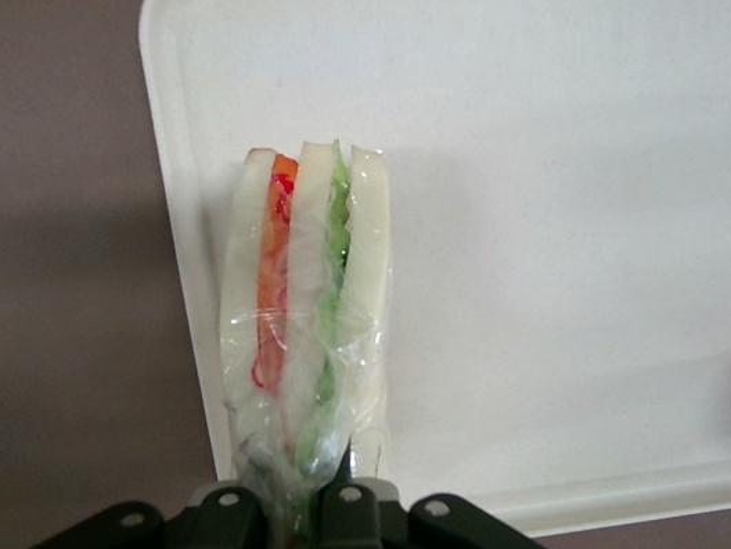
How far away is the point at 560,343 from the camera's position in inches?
9.87

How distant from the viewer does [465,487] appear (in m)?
0.265

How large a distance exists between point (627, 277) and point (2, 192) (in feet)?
0.895

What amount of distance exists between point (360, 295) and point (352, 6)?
0.446ft

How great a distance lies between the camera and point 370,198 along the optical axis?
0.479ft

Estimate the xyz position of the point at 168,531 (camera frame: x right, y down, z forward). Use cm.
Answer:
(-4.1, 5.4, 11.3)

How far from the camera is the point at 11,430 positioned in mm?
244

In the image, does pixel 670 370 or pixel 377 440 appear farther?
pixel 670 370

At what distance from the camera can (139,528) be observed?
0.106 meters

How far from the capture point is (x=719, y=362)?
259 millimetres

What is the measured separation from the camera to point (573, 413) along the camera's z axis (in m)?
0.260

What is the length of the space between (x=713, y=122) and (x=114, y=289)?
272 millimetres

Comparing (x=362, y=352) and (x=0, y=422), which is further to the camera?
(x=0, y=422)

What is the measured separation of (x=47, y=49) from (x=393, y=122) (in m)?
0.138

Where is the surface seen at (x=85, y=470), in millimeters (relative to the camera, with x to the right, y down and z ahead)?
(-130, 91, 251)

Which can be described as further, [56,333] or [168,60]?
[56,333]

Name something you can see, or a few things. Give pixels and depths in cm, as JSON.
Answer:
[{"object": "sandwich", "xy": [303, 308], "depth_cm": 12.8}]

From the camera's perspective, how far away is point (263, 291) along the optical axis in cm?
13.2
